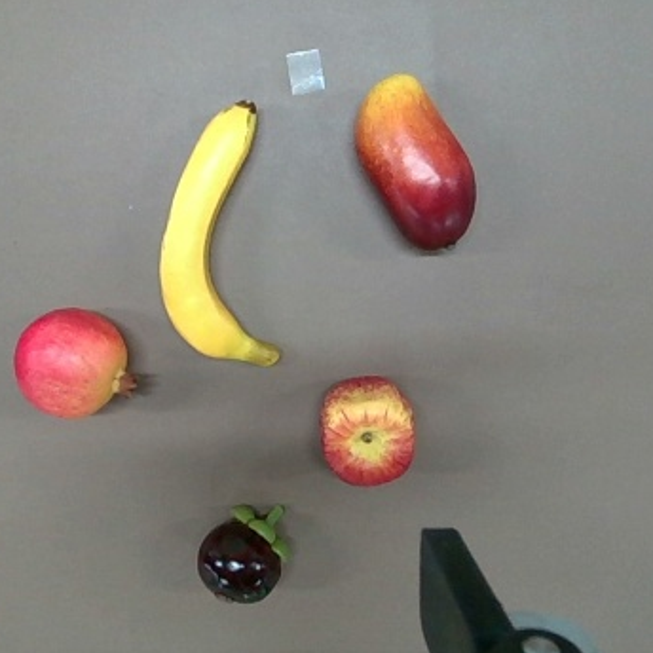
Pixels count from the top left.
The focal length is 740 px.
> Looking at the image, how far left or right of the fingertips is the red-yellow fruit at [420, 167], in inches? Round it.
Right by 5in
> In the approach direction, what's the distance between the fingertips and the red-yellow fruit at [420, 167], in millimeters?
Approx. 324mm
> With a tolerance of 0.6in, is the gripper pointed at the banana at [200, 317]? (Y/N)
N
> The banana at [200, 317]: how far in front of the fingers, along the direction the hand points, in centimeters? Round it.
Approx. 36cm
